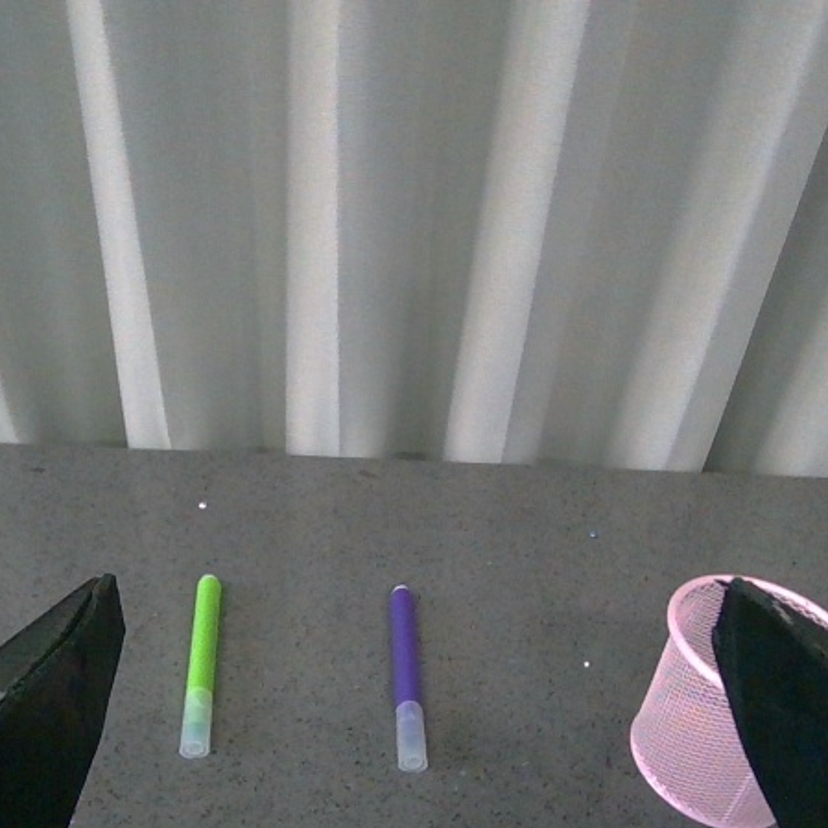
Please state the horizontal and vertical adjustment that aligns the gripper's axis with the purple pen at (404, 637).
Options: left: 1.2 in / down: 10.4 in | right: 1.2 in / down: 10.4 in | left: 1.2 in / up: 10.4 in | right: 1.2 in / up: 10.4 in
right: 1.2 in / down: 10.4 in
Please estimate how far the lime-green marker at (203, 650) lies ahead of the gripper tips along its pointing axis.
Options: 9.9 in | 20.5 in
9.9 in
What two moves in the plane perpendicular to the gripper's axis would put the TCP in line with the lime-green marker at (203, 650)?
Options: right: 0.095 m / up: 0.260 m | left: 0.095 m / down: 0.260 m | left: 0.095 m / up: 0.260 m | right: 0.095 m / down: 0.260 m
left: 0.095 m / down: 0.260 m
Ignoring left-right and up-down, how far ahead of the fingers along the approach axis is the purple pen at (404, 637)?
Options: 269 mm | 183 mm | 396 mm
269 mm
